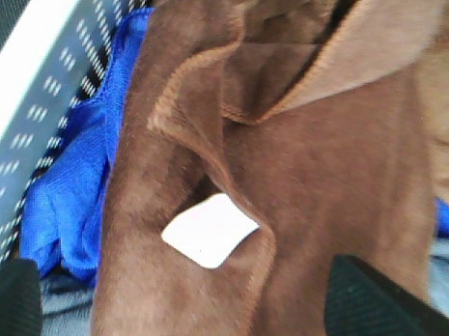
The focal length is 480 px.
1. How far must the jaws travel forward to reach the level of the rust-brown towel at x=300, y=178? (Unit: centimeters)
9.3 cm.
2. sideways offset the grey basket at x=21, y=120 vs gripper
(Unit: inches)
1.8 in left.
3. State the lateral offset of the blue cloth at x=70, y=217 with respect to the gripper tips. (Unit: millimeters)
45 mm left.
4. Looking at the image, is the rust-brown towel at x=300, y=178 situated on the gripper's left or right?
Right.
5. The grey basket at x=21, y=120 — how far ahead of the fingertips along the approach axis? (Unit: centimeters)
3.0 cm.
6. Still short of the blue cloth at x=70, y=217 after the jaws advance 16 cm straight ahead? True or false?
False.
